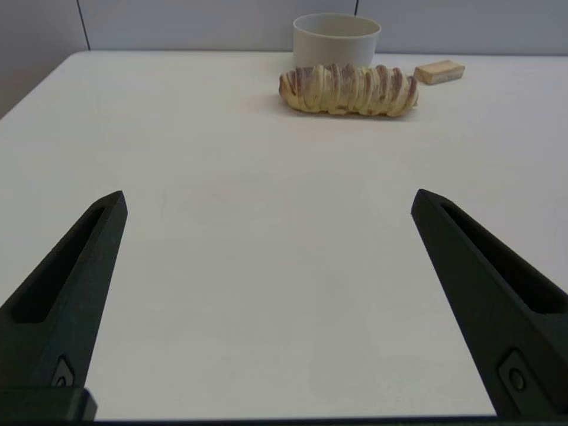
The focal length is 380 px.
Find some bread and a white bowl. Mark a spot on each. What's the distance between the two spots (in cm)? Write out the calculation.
Bread: at (365, 90), depth ≈ 40.5 cm
White bowl: at (318, 42), depth ≈ 46.4 cm
Offset in the image plane ≈ 8.8 cm
Depth offset = 46.4 - 40.5 = 5.9 cm
Distance = sqrt(offset in the image plane^2 + depth offset^2) = sqrt(8.8^2 + 5.9^2) = 10.6 cm
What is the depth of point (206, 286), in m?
0.25
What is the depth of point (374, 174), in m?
0.34
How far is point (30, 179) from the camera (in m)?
0.33
